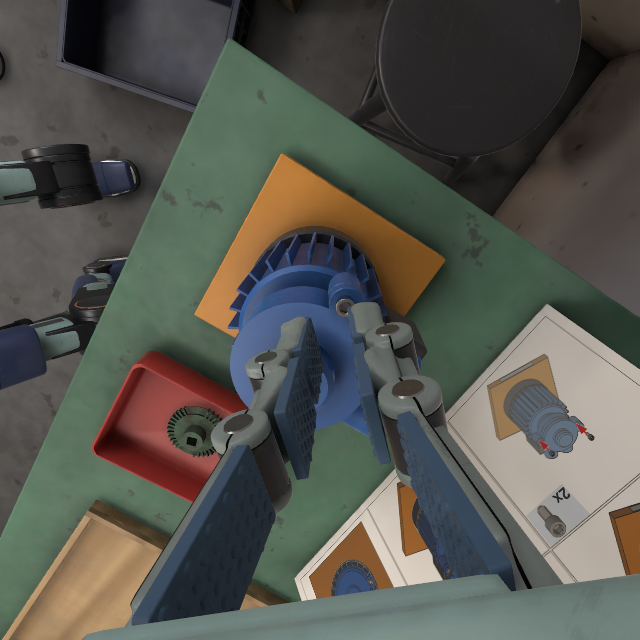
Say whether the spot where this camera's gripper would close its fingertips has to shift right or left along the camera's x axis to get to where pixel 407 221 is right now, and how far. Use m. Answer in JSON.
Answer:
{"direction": "right", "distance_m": 0.069}

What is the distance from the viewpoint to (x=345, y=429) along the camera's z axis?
1.458 ft

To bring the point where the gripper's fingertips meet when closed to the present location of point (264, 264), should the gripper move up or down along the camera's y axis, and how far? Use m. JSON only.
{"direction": "up", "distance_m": 0.053}

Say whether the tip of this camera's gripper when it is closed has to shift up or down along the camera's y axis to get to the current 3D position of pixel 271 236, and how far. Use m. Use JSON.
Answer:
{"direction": "up", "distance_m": 0.084}

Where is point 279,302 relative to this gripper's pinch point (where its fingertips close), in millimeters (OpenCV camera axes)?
(-27, -23, 52)

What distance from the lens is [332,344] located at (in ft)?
0.733

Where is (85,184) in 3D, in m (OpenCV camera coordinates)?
(-0.387, -0.223, 0.710)

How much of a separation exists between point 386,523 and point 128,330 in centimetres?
32.3

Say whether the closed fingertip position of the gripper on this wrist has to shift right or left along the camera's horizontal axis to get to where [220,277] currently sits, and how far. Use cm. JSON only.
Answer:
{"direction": "left", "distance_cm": 9.2}

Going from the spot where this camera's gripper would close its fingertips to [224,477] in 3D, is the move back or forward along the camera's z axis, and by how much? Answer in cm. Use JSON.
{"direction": "back", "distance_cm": 7.3}

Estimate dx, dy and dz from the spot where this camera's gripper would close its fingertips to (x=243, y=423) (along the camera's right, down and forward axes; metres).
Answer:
(-0.026, 0.013, -0.056)

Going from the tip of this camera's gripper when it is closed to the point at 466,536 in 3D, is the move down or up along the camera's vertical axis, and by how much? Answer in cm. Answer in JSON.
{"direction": "down", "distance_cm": 2.0}

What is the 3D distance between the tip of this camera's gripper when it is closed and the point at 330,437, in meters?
0.299

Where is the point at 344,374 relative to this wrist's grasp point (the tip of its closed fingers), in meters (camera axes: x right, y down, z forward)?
(0.007, 0.015, 0.060)

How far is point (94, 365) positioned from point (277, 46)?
3.012 feet

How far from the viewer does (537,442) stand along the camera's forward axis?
356 millimetres

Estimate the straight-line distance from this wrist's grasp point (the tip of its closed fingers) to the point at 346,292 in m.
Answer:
0.052

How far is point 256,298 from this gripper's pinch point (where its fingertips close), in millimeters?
113

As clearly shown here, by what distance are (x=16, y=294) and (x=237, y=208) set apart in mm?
1221

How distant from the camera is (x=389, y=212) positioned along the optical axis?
36.6 cm
